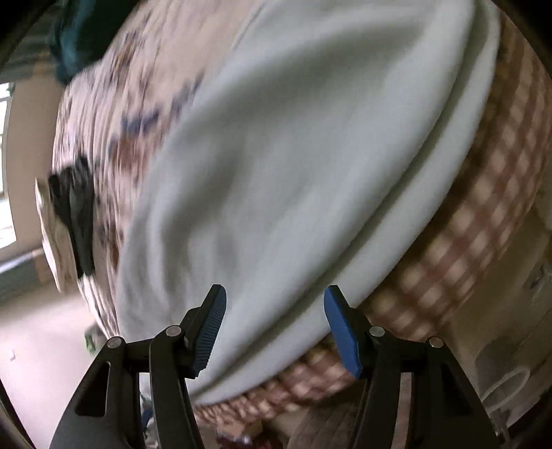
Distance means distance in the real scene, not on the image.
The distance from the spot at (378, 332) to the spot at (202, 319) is 77 millimetres.
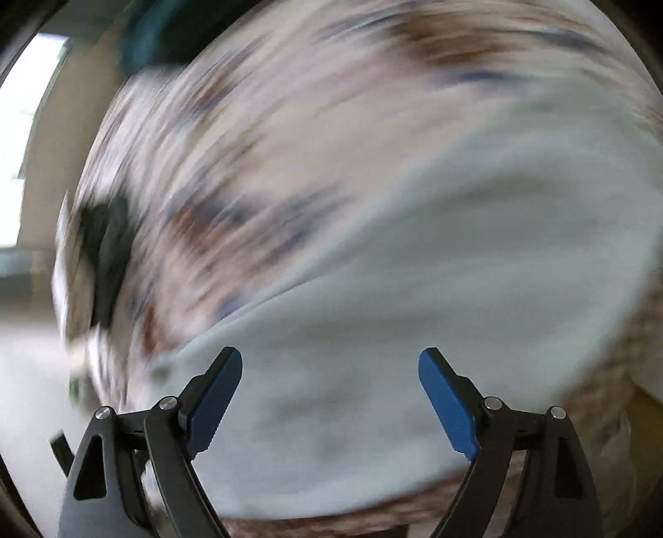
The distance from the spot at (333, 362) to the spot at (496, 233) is 182 millimetres.
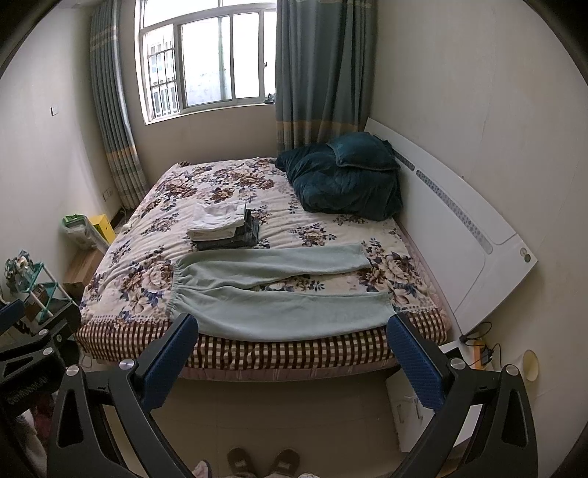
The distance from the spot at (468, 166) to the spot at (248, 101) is 2038 millimetres.
